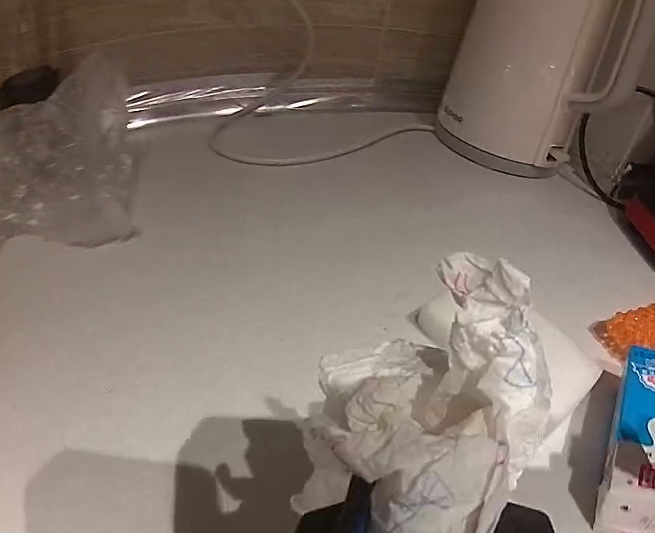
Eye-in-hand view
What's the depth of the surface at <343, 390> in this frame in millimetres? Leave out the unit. 120
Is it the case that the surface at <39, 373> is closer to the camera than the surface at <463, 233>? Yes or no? yes
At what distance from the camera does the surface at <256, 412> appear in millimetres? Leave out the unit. 231
